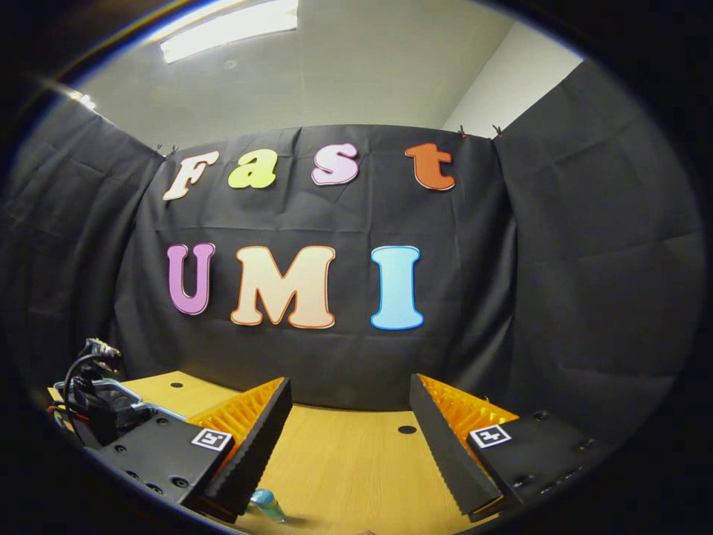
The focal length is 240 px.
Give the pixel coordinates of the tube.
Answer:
[264,504]

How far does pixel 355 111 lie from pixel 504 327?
266.6cm

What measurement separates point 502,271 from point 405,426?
0.72 meters

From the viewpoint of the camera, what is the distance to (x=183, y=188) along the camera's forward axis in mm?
914

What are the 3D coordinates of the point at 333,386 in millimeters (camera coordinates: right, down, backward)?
(-78, 457, -714)

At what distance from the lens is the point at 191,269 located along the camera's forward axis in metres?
0.79

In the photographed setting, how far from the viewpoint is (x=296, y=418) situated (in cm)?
61.3

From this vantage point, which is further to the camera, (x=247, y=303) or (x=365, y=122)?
(x=365, y=122)

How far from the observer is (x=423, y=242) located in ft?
2.70

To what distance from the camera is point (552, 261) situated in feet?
1.96

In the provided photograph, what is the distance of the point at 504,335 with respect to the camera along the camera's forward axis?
75.8 cm

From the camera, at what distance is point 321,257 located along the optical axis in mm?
814

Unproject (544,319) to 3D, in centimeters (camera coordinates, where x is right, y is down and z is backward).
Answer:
(63.9, 19.4, -59.8)

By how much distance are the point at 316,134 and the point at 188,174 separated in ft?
2.38

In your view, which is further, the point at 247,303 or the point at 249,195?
the point at 249,195

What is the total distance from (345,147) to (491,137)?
96.9cm

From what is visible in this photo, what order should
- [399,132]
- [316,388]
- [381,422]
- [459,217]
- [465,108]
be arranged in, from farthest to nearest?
[465,108] > [399,132] > [459,217] > [316,388] > [381,422]

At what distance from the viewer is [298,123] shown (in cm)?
229.8
